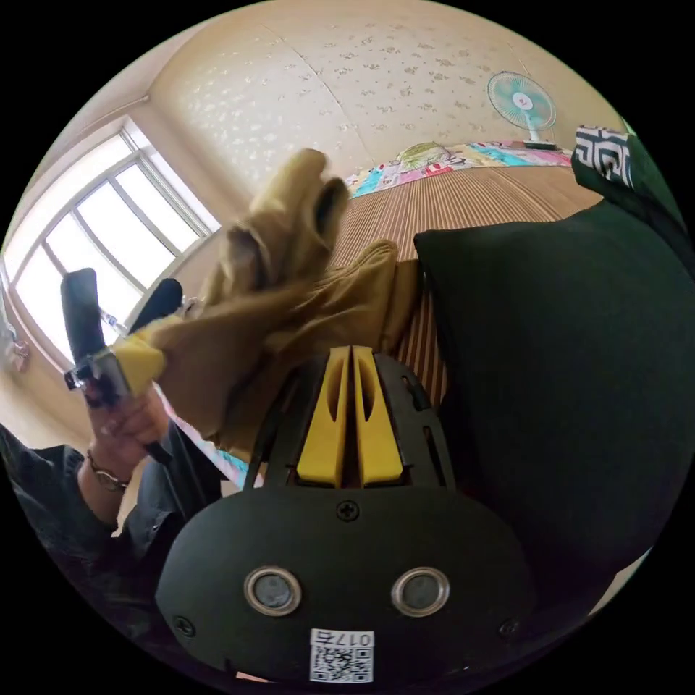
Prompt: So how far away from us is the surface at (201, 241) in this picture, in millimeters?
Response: 1468 mm

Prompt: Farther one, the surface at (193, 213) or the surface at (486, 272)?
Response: The surface at (193, 213)

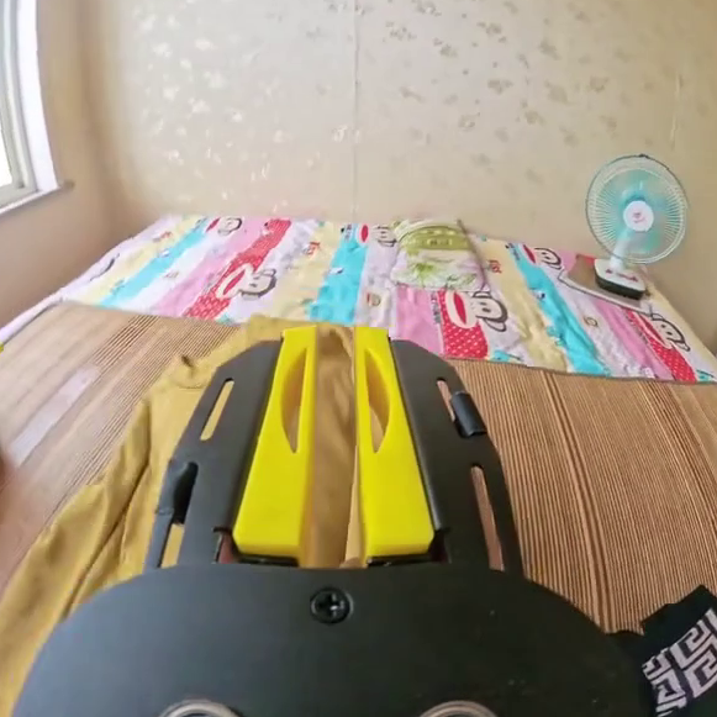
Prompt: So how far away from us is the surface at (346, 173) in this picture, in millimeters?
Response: 1331 mm

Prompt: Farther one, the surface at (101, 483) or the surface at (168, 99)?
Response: The surface at (168, 99)

